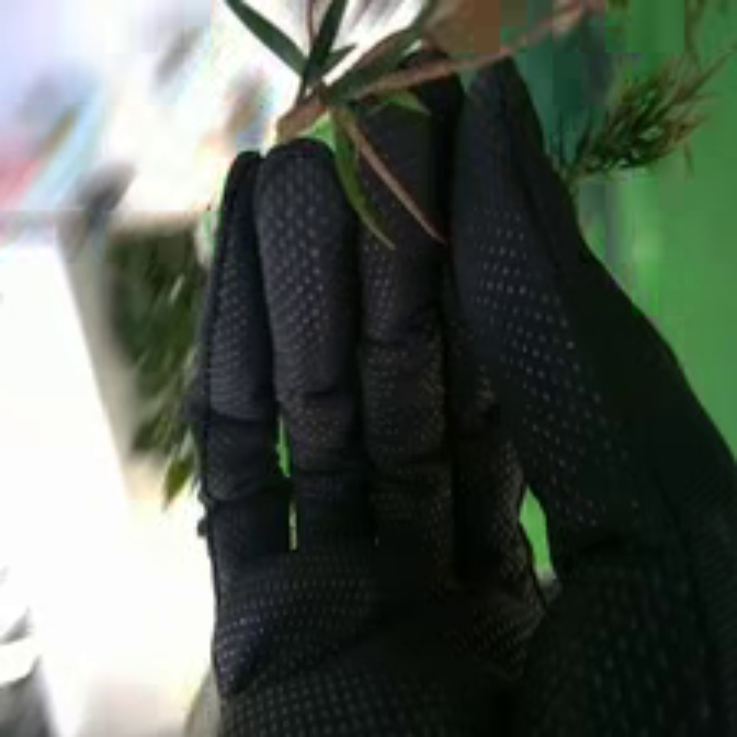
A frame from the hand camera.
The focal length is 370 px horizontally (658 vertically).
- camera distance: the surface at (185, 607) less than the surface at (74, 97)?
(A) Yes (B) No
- B
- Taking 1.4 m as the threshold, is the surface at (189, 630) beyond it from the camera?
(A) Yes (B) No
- A
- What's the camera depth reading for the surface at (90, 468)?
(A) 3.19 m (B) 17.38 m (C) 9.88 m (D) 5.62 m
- A
